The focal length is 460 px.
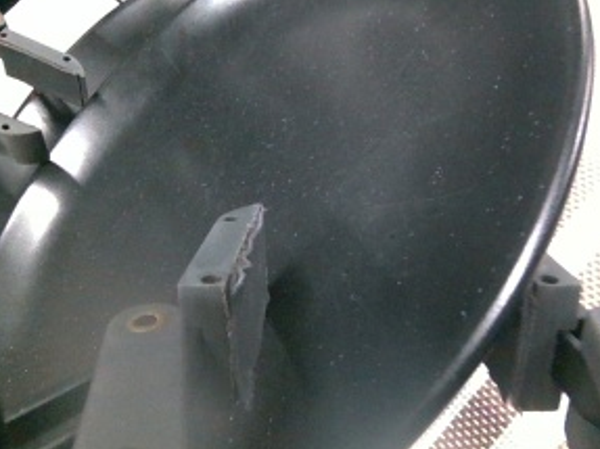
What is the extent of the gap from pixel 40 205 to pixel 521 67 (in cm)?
20.2

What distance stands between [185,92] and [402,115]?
0.388ft

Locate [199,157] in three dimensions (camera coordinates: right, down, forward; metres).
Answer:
(-0.041, -0.028, 0.191)

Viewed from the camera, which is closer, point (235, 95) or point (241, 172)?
point (241, 172)

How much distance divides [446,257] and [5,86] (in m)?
0.386

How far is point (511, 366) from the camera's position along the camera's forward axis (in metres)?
0.074

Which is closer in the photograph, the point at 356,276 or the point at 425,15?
the point at 356,276

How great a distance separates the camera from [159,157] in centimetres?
20.3

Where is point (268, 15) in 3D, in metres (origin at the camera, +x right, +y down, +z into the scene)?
(-0.014, -0.092, 0.198)

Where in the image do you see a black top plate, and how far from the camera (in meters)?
[350,153], 0.144 meters

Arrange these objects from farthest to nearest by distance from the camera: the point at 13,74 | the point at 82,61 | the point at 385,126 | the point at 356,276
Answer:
the point at 82,61
the point at 13,74
the point at 385,126
the point at 356,276

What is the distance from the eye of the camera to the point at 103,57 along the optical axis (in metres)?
0.243

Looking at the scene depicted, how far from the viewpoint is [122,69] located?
0.771ft

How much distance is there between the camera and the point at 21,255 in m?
0.199

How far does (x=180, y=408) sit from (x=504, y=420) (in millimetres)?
106

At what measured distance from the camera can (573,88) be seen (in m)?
0.087

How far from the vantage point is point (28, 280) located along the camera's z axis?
0.631ft

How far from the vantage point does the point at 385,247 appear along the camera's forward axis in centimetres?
11.7
